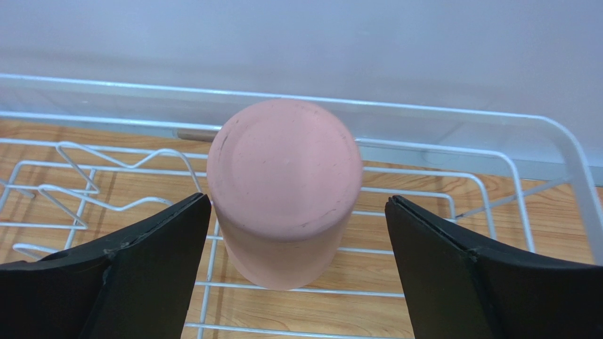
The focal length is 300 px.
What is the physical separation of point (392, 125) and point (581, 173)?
0.133 meters

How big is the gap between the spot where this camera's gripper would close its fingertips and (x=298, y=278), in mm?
39

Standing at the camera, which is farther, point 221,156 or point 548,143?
point 548,143

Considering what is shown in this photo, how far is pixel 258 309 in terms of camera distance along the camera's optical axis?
23.0cm

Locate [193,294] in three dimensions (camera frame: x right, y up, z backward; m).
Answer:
(-0.079, -0.096, -0.231)

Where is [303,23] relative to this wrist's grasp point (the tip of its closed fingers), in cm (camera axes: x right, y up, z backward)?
(0.4, 10.3, -3.0)

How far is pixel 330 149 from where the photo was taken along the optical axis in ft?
0.391

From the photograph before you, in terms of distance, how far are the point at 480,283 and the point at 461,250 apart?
0.034 feet

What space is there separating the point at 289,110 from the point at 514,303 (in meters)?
0.095

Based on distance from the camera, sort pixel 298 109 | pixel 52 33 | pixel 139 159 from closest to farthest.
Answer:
pixel 298 109
pixel 52 33
pixel 139 159

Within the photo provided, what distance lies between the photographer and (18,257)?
0.240 meters

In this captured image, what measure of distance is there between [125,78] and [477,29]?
0.248 meters

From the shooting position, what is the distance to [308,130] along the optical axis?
122mm

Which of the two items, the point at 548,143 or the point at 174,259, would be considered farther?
the point at 548,143

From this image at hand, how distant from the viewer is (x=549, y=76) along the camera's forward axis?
0.203 metres

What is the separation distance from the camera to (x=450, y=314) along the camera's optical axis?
0.285ft

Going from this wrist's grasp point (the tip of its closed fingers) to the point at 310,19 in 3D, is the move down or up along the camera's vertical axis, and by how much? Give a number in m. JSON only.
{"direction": "up", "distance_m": 0.104}

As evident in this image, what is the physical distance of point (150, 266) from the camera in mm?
93

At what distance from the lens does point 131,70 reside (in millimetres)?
229

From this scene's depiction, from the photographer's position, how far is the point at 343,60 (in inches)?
8.03

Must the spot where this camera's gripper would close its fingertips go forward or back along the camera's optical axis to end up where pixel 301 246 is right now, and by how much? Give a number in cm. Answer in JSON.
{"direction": "back", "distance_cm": 3.6}

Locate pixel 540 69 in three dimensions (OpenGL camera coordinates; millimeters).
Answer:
(159, 65, -197)

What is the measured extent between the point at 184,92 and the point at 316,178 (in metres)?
0.101

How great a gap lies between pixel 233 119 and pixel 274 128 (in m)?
0.017

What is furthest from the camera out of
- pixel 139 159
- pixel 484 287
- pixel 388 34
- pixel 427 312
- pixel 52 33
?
pixel 139 159

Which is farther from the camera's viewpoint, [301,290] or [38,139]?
[38,139]

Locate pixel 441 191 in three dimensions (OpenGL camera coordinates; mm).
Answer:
(132, -21, -276)
